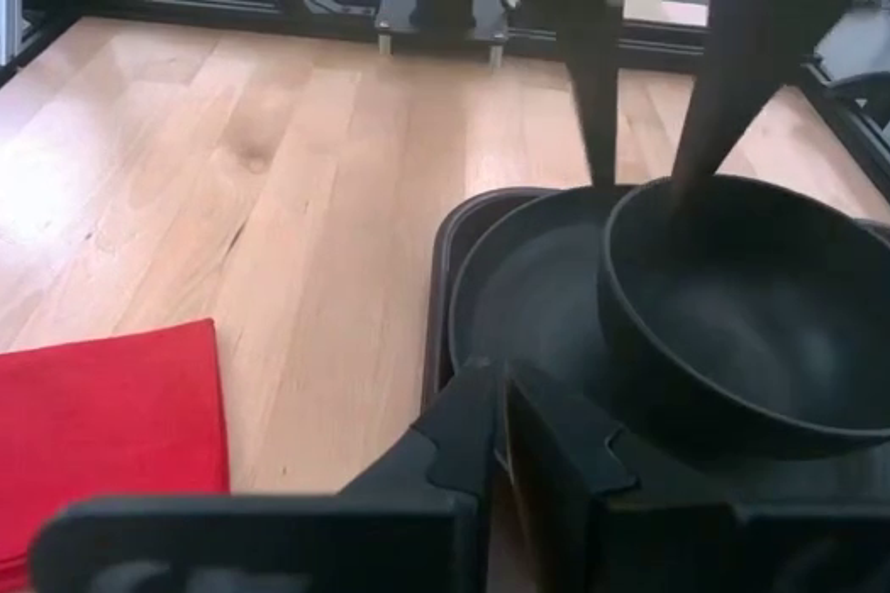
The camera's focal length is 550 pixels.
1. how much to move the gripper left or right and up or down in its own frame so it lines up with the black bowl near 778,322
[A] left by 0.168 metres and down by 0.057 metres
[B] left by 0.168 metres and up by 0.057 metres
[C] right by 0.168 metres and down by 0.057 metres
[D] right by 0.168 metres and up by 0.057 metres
[C]
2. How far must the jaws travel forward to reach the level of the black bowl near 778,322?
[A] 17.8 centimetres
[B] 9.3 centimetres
[A]
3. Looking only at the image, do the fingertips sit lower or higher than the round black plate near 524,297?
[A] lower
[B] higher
[A]
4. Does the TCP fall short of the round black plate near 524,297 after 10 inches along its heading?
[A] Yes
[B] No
[B]
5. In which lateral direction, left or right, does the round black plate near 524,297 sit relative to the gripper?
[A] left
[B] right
[B]
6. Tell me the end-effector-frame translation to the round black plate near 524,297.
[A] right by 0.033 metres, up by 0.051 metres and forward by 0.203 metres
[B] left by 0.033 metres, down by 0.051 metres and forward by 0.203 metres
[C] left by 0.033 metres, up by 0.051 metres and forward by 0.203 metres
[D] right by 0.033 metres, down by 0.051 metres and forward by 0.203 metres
[D]
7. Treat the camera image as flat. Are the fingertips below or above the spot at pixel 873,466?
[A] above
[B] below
[A]
